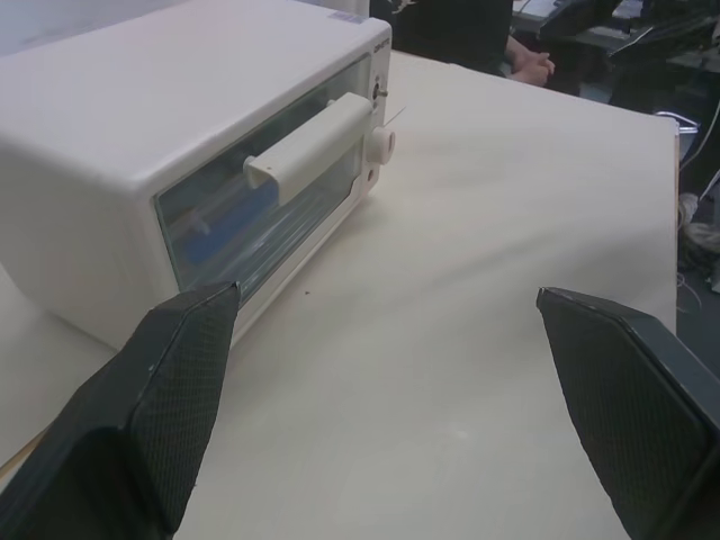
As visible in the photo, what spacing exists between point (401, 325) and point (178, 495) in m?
0.310

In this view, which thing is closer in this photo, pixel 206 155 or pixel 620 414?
pixel 620 414

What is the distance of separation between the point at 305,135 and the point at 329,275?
0.504 feet

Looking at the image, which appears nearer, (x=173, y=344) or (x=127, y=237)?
(x=173, y=344)

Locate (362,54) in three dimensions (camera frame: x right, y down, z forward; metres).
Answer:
(0.002, -0.169, 0.343)

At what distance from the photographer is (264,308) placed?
33.6 cm

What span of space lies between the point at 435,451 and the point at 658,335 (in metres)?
0.252

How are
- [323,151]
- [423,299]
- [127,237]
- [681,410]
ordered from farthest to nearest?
[423,299] → [323,151] → [127,237] → [681,410]

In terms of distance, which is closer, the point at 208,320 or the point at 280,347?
the point at 208,320

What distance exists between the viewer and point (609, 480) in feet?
0.243

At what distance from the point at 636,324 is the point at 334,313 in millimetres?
311

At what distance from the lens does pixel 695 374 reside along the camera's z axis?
63 mm

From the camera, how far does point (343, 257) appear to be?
1.401ft

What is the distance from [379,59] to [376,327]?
22.8 centimetres

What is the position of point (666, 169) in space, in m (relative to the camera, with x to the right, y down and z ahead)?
(0.415, -0.139, 0.593)

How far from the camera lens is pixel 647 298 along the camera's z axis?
0.413 meters

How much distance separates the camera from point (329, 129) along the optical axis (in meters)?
0.296

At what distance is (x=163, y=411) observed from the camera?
0.209 feet

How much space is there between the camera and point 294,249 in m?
0.358

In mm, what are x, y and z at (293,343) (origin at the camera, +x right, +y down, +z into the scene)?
(-53, 57, 349)

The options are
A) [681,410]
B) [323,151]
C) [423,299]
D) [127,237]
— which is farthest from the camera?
[423,299]

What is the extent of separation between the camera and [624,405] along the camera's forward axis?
0.233 feet

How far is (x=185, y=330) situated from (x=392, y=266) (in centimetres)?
35.7
